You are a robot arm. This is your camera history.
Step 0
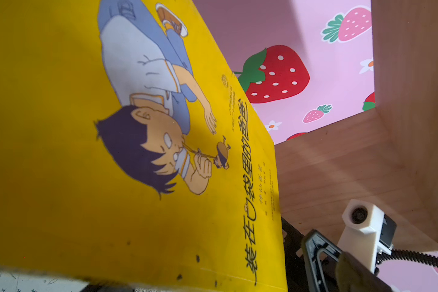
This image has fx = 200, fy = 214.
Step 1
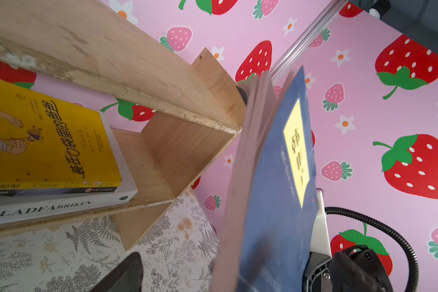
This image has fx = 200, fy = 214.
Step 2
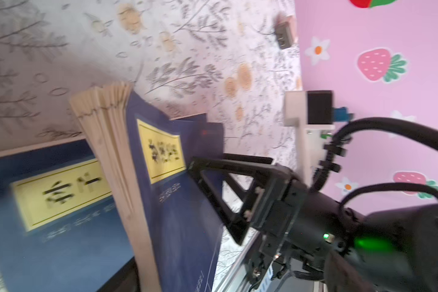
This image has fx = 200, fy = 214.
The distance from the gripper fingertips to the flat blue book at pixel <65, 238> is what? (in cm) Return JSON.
{"estimate_cm": 13.1}

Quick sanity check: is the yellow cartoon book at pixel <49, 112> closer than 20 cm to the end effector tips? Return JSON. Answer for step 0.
{"estimate": true}

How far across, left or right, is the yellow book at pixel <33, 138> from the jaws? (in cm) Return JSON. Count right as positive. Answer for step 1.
{"right_cm": -25.2}

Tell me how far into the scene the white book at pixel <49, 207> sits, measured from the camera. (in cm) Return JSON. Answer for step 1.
{"estimate_cm": 25.9}

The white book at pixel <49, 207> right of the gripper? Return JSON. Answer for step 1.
{"estimate": false}

